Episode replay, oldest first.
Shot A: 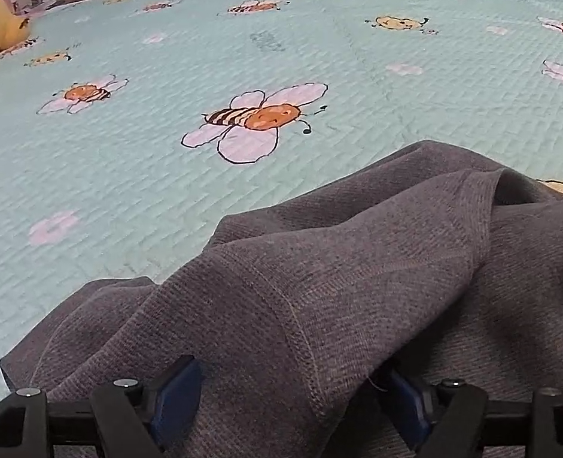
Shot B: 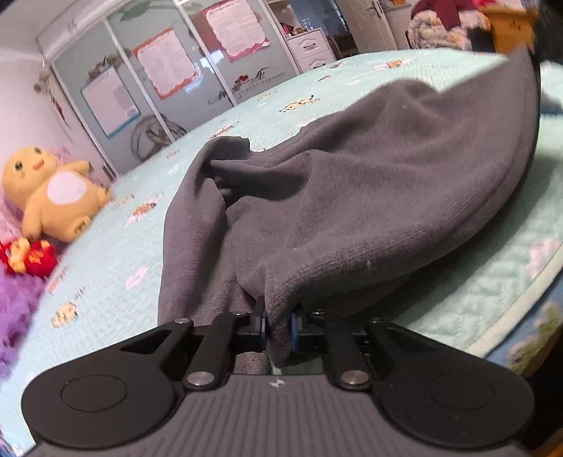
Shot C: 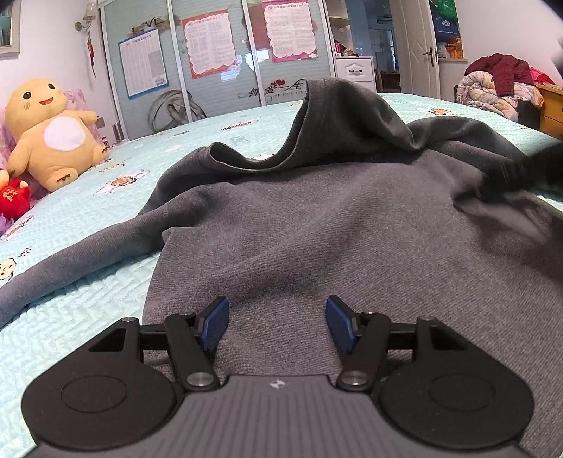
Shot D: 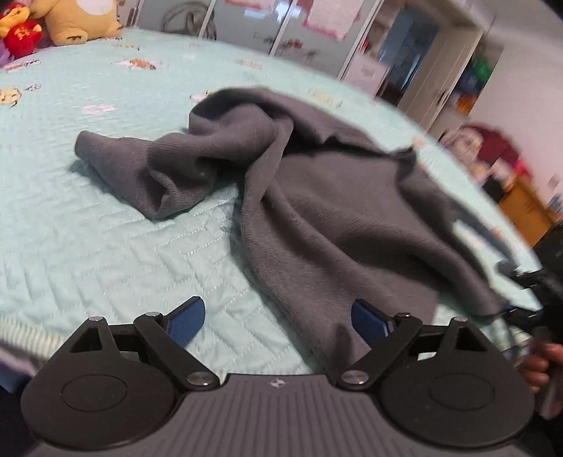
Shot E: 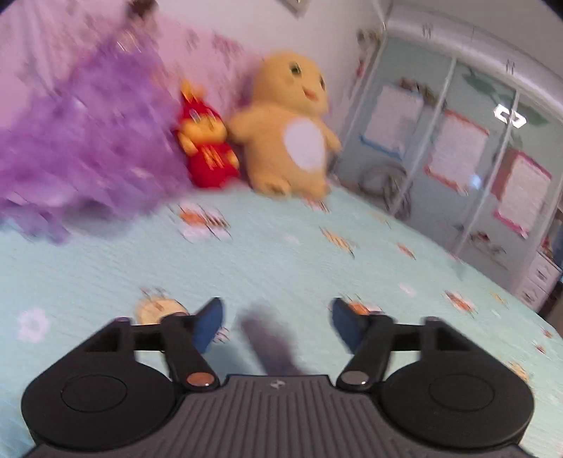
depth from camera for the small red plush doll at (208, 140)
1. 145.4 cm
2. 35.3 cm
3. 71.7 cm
3
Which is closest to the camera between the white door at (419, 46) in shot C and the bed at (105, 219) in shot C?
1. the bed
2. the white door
1
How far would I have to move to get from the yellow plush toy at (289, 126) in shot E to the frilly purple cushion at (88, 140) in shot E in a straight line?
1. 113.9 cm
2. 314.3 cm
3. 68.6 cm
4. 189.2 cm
3
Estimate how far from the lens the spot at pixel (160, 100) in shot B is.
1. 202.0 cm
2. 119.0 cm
1
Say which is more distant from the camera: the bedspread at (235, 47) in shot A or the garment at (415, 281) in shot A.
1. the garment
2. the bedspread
2
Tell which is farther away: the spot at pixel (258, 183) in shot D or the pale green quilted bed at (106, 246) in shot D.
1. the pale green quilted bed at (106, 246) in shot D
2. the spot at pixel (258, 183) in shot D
2
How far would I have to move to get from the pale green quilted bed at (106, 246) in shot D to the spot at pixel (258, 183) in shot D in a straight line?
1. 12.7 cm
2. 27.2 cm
1
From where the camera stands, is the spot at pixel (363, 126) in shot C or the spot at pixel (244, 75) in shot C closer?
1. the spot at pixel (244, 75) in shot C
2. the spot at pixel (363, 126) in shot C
2
